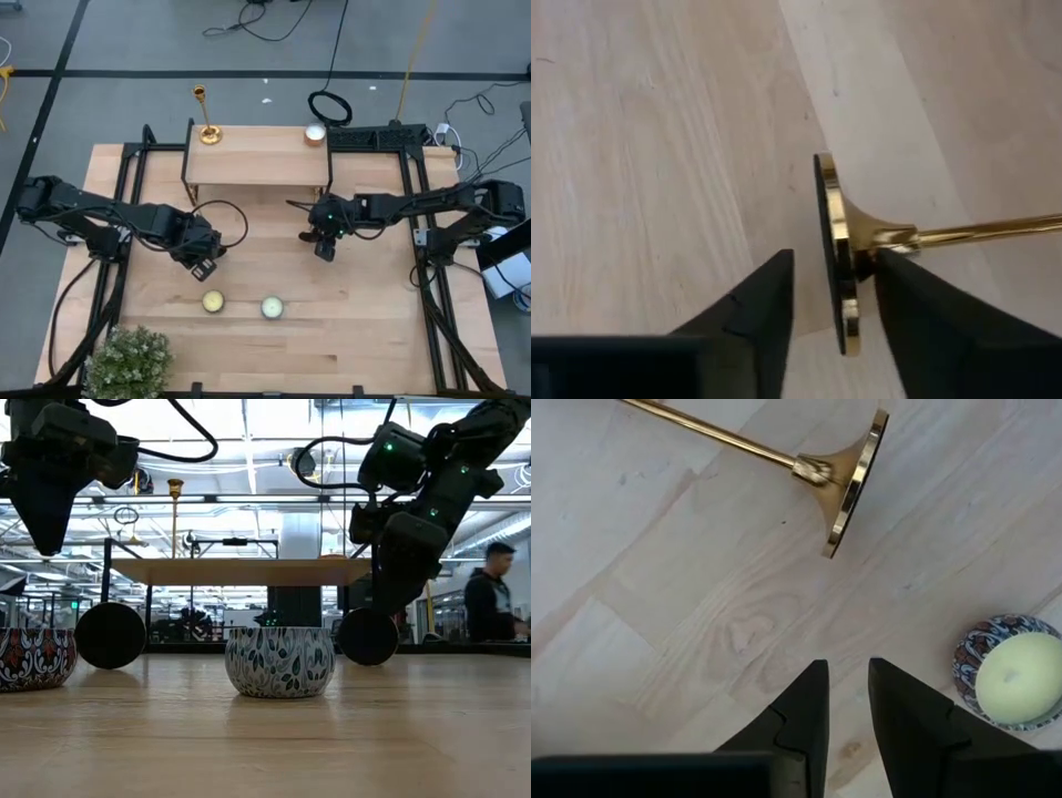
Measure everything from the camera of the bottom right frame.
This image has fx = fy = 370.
What lateral correction lines the TCP up with the candle tin at pixel (x=1019, y=672)? I need it in meters. Just the number. Positive means right.
Answer: +0.102
how much further does the gripper need to advance to be level with the candle tin at pixel (x=1019, y=672)
I need it in meters. Just the number.
Answer: 0.078
